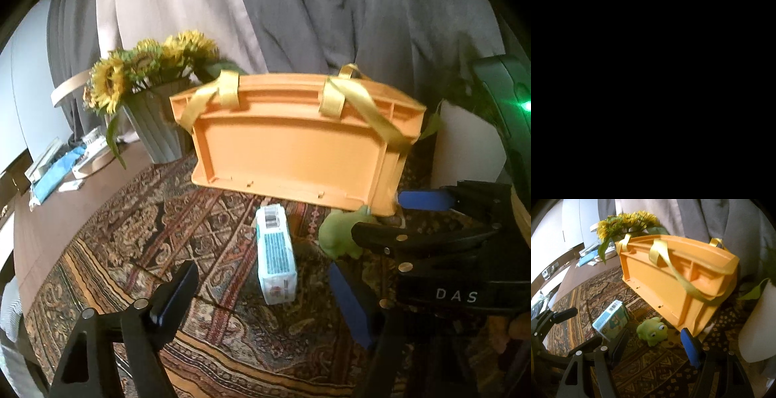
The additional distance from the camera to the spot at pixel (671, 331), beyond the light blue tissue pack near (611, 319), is 3.2 centimetres.
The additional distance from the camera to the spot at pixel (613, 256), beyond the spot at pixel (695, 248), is 35.7 centimetres.
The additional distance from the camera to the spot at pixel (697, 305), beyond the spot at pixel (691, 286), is 3.0 centimetres.
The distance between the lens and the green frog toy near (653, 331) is 14.1 centimetres.
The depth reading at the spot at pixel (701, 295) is 9.5 centimetres.
